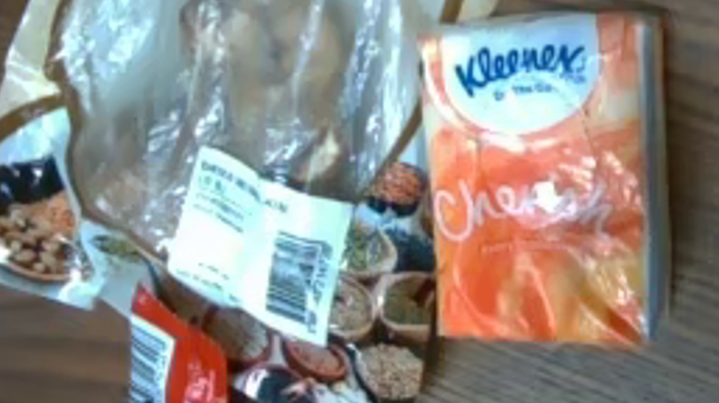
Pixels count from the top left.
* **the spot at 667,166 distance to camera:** 210 mm.
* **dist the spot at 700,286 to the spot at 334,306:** 91 mm.
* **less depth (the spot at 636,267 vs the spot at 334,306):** The spot at 636,267.
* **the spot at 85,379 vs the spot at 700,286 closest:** The spot at 700,286.
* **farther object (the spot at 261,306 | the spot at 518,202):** The spot at 261,306.
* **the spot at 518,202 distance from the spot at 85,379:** 183 mm.
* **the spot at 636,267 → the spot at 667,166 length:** 29 mm.
